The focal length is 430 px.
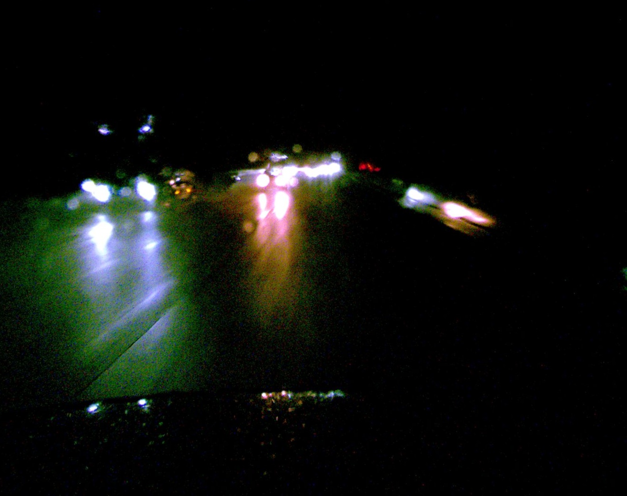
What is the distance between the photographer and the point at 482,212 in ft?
27.7

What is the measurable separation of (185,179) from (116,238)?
31.9 feet

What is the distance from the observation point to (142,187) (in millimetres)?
17182

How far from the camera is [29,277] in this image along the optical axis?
7.38 metres

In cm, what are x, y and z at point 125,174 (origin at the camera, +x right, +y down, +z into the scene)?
(-750, -292, 1711)

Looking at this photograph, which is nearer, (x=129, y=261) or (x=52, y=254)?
(x=129, y=261)

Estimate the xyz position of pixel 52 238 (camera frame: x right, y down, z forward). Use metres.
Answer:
(-6.78, -0.27, 11.50)

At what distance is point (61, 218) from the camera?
53.0ft

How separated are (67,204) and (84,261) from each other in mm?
15994

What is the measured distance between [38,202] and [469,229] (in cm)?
2276

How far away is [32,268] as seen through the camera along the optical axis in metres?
8.02

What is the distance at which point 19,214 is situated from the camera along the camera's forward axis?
18.4 meters

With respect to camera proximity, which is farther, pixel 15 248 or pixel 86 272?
pixel 15 248

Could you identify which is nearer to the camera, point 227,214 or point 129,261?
point 129,261

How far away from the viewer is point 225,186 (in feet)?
92.8

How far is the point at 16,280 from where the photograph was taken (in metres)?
7.16

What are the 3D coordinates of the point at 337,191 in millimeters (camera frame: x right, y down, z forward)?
(1455, -3419, 26131)

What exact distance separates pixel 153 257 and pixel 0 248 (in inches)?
177

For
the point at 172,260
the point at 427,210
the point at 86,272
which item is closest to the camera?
the point at 86,272

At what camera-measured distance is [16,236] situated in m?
11.9

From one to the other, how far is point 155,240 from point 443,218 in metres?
7.04

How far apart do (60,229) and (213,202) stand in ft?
27.2

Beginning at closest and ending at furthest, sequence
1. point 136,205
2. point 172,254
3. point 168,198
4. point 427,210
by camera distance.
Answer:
point 172,254
point 427,210
point 136,205
point 168,198
